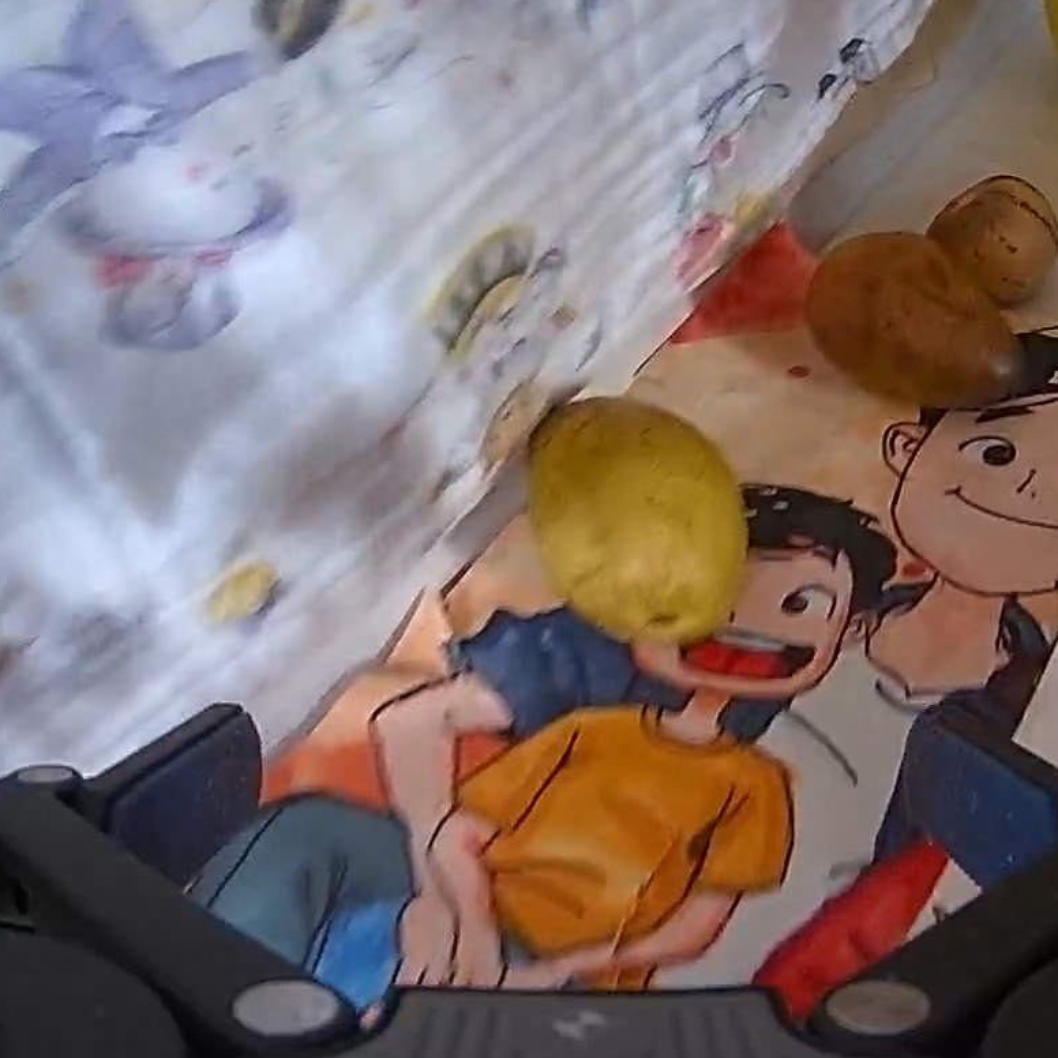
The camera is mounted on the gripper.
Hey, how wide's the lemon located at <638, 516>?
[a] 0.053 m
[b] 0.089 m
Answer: a
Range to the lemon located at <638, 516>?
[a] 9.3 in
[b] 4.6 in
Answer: a
